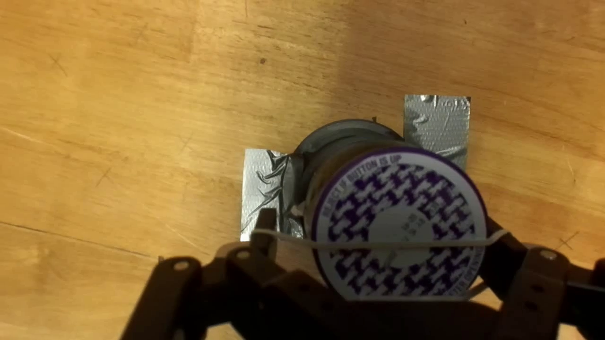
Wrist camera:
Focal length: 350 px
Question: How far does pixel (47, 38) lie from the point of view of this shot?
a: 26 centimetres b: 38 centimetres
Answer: a

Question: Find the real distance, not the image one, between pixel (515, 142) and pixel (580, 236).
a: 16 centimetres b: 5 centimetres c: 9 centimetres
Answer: c

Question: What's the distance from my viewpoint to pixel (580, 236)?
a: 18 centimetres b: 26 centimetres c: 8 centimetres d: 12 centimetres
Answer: b

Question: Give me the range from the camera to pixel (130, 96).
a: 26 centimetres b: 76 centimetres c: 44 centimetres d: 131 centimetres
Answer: a

